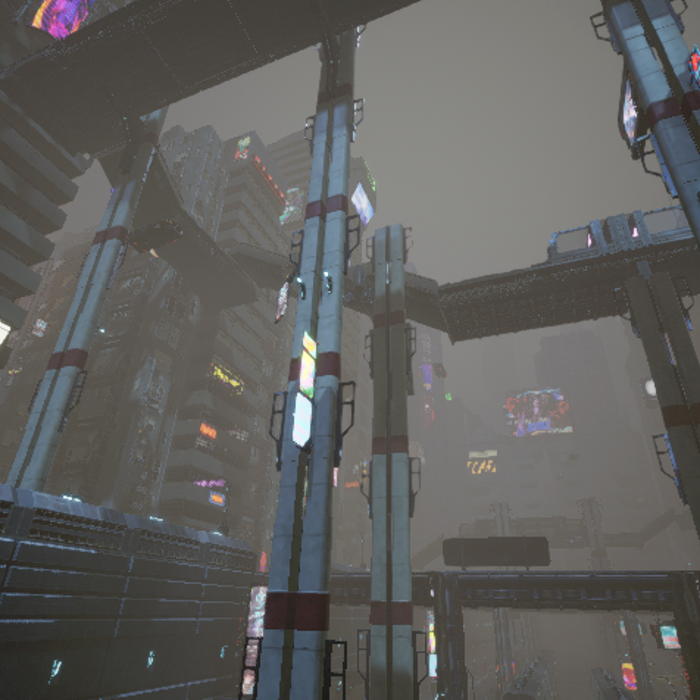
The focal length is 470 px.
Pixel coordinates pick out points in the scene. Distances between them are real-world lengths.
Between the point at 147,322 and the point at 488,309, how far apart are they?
102 ft

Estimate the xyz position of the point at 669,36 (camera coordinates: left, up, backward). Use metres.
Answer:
(-13.79, 13.45, -20.59)

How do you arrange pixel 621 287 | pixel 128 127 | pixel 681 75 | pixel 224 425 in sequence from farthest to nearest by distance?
pixel 224 425
pixel 128 127
pixel 621 287
pixel 681 75

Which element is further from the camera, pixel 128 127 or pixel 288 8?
pixel 128 127

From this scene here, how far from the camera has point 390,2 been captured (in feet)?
92.5

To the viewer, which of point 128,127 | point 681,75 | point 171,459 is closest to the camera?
point 681,75

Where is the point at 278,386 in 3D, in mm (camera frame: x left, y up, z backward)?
(9288, -4876, -61724)

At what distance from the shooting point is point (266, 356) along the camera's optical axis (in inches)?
2403

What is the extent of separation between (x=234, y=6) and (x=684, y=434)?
112 feet

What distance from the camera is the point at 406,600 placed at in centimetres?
2360

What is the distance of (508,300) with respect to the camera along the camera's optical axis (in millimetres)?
32541

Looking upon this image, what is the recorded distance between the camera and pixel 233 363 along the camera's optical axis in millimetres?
51342

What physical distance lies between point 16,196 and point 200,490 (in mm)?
27175

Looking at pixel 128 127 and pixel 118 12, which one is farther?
pixel 128 127

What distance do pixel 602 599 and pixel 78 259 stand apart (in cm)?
5927

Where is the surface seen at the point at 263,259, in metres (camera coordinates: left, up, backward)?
(7.64, 7.96, -42.63)

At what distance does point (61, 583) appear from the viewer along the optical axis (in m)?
20.1

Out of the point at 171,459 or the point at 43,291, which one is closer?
the point at 171,459

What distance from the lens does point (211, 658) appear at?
27680 millimetres

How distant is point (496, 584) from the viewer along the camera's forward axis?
28.7 m

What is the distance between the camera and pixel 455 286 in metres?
32.8

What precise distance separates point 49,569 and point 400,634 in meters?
16.4

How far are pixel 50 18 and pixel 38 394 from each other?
3307 centimetres
